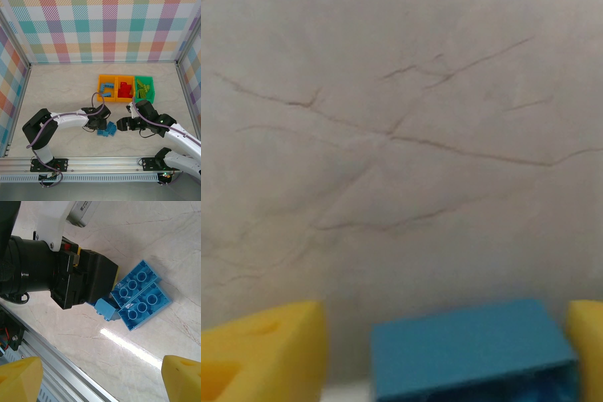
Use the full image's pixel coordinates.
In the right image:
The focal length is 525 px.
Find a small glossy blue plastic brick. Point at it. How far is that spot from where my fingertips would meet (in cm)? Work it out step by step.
Where the fingertips would meet: pixel (445, 328), depth ≈ 9.3 cm
Small glossy blue plastic brick: pixel (473, 376), depth ≈ 7.7 cm
Forward = object depth - fingertip depth = 7.7 - 9.3 = -1.6 cm
Right of the fingertips ≈ 0.4 cm
Down from the fingertips ≈ 0.1 cm
Total distance = sqrt(forward^2 + right^2 + down^2) = sqrt((-1.6)^2 + 0.4^2 + 0.1^2) = 1.7 cm
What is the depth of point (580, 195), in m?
0.100
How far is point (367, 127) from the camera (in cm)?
9.1
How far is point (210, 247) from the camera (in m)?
0.091
